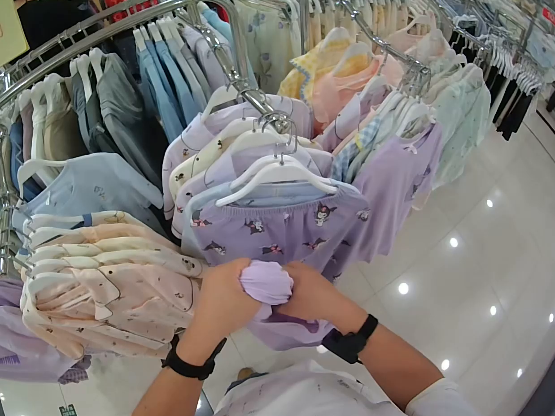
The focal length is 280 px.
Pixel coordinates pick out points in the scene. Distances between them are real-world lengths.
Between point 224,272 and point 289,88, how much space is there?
0.528m

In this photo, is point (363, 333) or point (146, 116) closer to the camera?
point (363, 333)

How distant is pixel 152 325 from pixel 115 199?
43.1cm

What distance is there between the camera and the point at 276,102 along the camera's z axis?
60.2cm

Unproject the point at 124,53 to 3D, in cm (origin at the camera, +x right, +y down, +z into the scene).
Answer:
(-90.2, -98.6, 133.4)

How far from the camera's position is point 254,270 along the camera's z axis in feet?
1.138

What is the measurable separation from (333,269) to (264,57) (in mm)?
723

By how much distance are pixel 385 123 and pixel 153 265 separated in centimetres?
60.8

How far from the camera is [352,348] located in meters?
0.377

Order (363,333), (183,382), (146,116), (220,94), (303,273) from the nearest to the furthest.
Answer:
(183,382)
(363,333)
(303,273)
(220,94)
(146,116)

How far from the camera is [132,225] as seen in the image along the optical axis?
1.864ft

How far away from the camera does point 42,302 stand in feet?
1.354

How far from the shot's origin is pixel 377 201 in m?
0.750

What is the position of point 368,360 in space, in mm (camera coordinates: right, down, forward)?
(145, 221, 351)

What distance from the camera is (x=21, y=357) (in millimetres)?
508

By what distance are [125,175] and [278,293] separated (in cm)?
50.4

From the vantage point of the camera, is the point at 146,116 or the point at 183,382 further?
the point at 146,116

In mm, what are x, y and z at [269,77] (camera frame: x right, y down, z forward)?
(-14, -464, 908)

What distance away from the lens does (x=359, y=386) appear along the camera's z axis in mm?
423

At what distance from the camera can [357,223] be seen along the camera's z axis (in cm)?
62.5

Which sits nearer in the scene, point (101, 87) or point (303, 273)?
point (303, 273)

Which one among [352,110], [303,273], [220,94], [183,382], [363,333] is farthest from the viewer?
[352,110]

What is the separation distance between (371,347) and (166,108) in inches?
25.83
